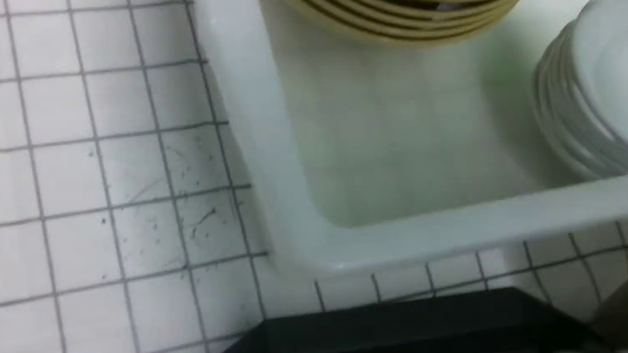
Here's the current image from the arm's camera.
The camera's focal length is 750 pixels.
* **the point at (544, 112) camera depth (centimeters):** 51
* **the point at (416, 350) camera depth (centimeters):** 47
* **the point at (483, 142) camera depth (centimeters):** 56
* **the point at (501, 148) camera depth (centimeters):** 57
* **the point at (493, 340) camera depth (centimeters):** 49
